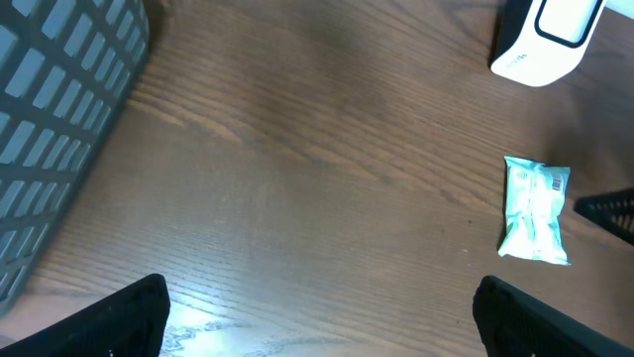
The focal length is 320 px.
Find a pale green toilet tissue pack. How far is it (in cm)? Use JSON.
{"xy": [536, 181], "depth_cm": 42.8}
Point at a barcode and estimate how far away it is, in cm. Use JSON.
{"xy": [558, 179], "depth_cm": 43.3}
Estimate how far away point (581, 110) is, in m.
0.463
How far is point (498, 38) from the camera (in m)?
0.428
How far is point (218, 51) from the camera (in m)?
0.352
